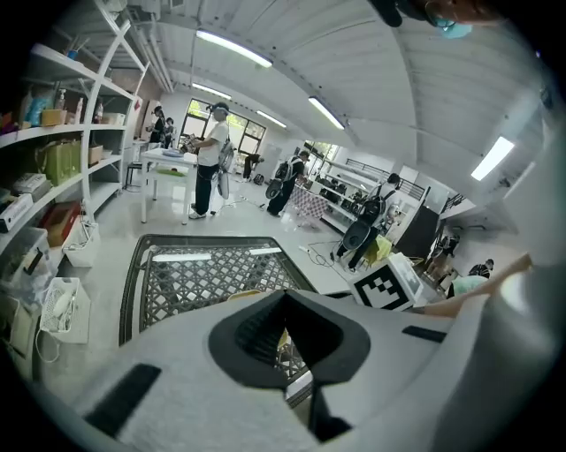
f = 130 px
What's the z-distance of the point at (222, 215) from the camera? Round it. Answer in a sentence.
Relative to the camera, the point at (222, 215) sits at a depth of 2.0 m.

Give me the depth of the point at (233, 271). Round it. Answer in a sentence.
The z-distance from the camera to the point at (233, 271) is 0.4 m.

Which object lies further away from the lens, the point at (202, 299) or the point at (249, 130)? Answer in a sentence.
Of the point at (202, 299) and the point at (249, 130), the one farther from the camera is the point at (249, 130).

